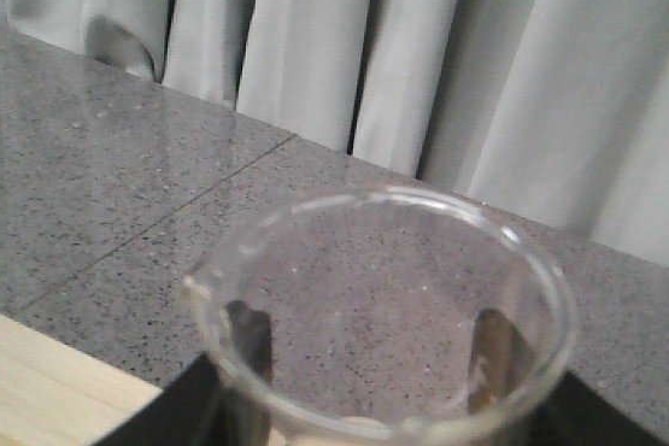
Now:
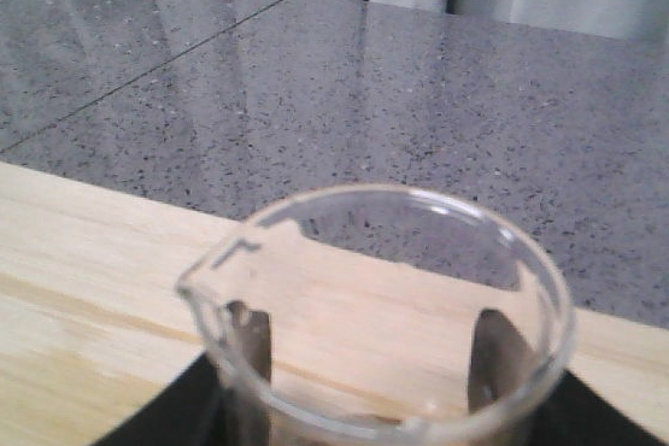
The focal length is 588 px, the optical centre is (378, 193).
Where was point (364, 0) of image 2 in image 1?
[348, 154]
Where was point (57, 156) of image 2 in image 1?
[76, 312]
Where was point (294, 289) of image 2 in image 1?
moved
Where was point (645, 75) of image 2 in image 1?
[567, 273]
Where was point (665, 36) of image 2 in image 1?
[593, 230]
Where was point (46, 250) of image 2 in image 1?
[77, 437]
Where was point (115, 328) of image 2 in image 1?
out of view
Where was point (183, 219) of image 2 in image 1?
hidden
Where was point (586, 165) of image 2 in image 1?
hidden
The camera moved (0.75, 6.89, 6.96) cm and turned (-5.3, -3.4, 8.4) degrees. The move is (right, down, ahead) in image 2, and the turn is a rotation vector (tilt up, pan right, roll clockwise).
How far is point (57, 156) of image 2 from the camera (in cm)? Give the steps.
In image 1: (76, 312)
Lens distortion: small
Corrected for the turn = (76, 312) rotated by (5.3, 3.4, -8.4) degrees = (139, 292)
Shift in y = 292 - 156 = 136 px
Pixels from centre = 292 - 193 = 99 px
Depth = (focal length * move down - pixels from centre * move ahead) / shift = (588 * 6.89 - 99 * 6.96) / 136 = (4051.32 - 689.04) / 136 = 3362.28 / 136 = 24.7 cm
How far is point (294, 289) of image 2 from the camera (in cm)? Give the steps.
In image 1: it moved, so can't triangulate
Estimated depth ~ 12.1 cm
